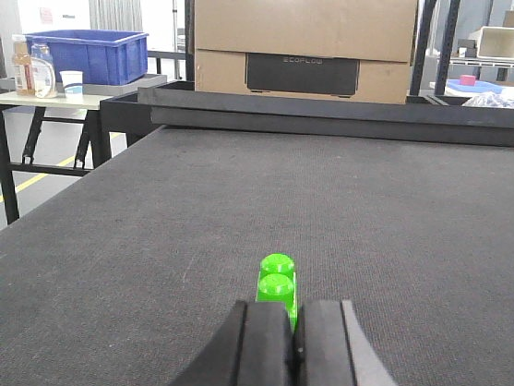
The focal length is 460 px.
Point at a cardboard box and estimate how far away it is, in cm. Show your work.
Location: (333, 50)
Opposite edges: (196, 51), (411, 51)
Apparent size = 411 - 196 = 215 px
Real size ≈ 44.2 cm
Depth = focal length · real size / apparent size = 460 · 44.2 / 215 = 94.6 cm
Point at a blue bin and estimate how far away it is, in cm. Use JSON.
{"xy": [112, 57], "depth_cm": 148.3}
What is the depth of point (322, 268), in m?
0.455
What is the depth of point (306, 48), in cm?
93.8
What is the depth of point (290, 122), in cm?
96.9
